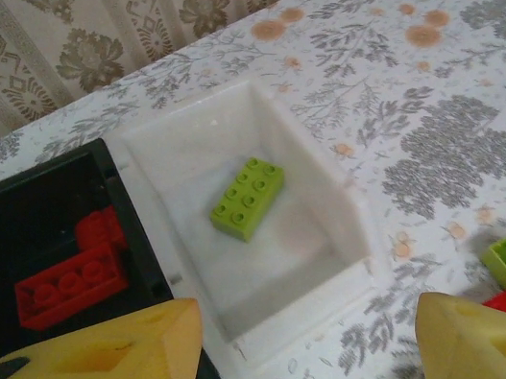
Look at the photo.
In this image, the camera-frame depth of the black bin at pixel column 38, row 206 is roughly 10.0 in.
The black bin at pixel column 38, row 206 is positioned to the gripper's left.
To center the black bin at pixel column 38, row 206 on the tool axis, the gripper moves 7.2 in to the left and 2.3 in down.
